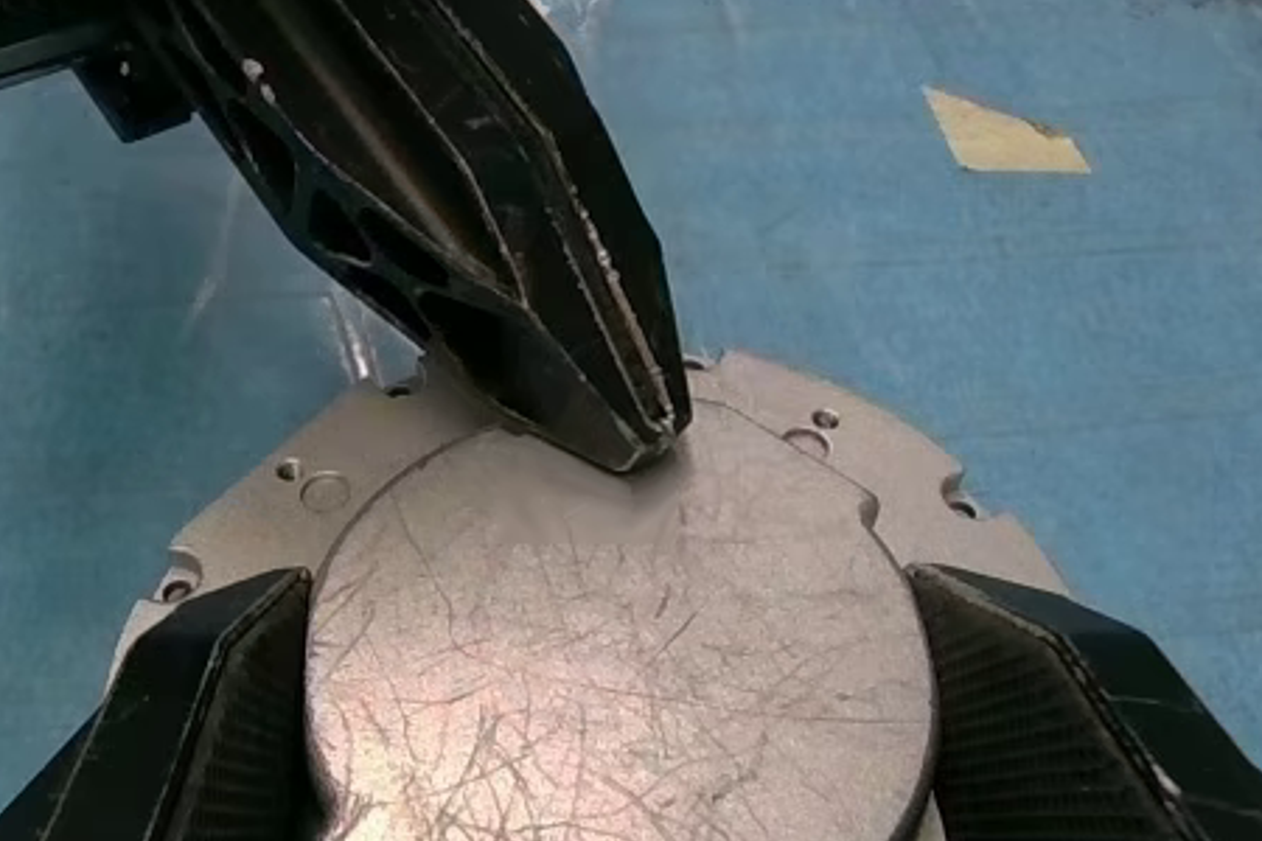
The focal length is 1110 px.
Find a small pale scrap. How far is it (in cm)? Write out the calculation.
Pixel: (991, 141)
Edges: (939, 125), (1082, 173)
Size in pixels = √((1082 - 939)² + (173 - 125)²) = 151 px
True size ≈ 2.7 cm
Depth = focal length · true size / size in pixels = 1110 · 2.7 / 151 = 19.8 cm
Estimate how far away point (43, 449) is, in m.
0.163
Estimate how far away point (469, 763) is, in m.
0.084
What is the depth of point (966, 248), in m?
0.183
